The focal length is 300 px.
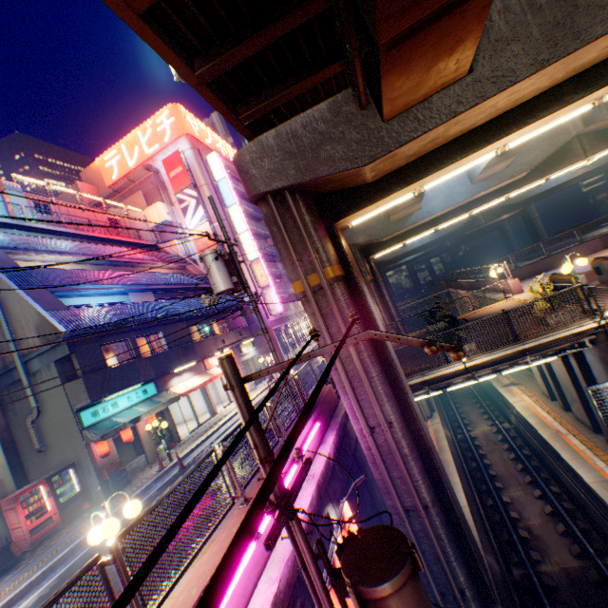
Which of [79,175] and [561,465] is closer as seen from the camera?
[561,465]

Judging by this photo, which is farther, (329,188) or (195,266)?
(195,266)

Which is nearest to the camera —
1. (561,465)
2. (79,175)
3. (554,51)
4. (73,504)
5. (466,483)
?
(554,51)

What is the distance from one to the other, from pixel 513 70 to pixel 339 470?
36.7 ft

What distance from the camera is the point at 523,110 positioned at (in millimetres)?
8039

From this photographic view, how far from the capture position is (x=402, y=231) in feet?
70.5

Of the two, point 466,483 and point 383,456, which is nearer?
point 383,456

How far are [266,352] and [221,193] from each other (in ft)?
64.2

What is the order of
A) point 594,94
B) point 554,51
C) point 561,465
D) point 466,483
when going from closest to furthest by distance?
point 554,51 < point 594,94 < point 561,465 < point 466,483

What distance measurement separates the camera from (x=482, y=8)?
540 centimetres

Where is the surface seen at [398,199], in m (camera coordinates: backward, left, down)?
(-9.84, -3.06, -3.37)

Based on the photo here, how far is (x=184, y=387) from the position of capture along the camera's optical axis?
63.4ft

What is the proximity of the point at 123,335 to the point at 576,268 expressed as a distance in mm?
28339

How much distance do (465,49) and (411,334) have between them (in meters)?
16.3

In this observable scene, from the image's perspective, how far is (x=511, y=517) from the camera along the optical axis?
12.9 metres

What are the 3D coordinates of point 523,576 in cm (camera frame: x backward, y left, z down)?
(-1049, -759, 939)

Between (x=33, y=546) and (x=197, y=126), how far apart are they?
40.9 m

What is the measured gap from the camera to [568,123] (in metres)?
17.9

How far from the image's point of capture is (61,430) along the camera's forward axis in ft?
45.1

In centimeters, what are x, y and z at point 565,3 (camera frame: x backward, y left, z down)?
(-651, -560, -644)

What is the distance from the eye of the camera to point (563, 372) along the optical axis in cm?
1445

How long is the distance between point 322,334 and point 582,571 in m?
11.8

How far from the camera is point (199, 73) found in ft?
20.1
